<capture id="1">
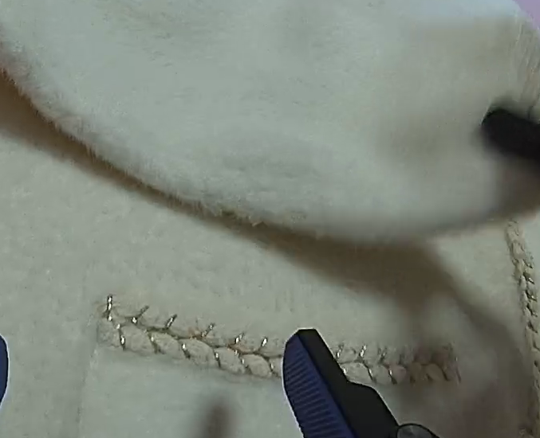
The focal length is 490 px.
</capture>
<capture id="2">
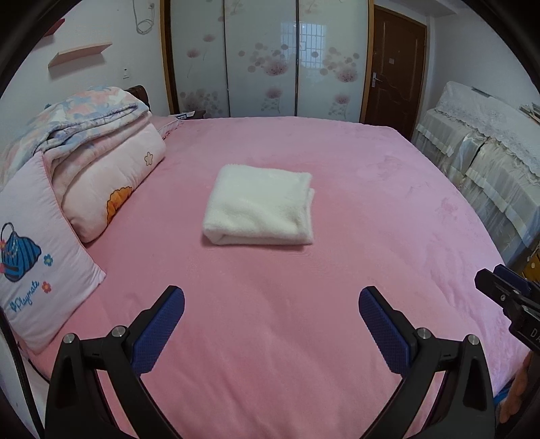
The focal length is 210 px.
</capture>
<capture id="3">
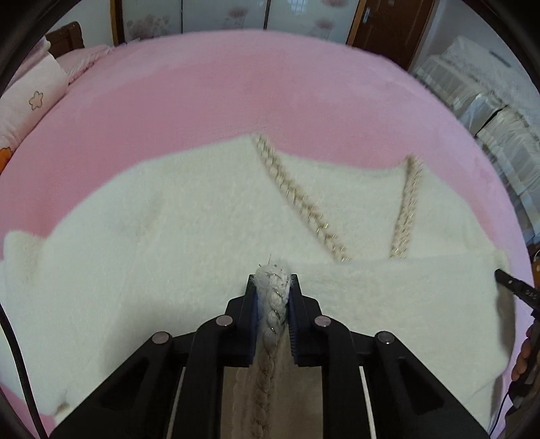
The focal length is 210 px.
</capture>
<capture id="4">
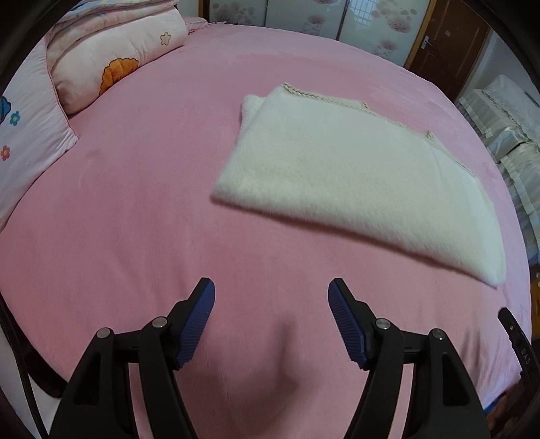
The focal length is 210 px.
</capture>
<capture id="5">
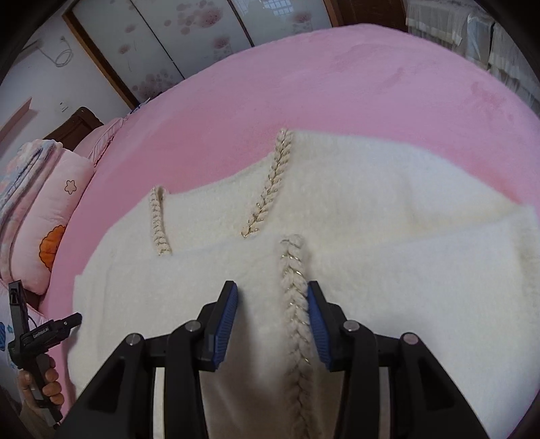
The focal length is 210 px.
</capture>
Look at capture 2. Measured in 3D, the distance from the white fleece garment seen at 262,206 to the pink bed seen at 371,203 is 36 cm.
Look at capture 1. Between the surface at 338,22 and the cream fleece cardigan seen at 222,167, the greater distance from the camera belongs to the surface at 338,22.
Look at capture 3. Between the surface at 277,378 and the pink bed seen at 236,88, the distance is 36 cm.
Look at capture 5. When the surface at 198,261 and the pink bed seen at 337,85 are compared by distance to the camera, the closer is the surface at 198,261.
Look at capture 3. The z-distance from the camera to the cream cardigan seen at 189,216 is 14 cm.
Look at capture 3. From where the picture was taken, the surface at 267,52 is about 42 cm away.
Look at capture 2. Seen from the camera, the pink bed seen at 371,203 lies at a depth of 60 cm.
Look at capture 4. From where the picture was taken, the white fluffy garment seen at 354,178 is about 24 cm away.
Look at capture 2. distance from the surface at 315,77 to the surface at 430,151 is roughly 128 cm
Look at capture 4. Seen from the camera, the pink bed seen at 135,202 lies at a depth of 20 cm.
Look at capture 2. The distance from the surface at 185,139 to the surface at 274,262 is 102 cm.
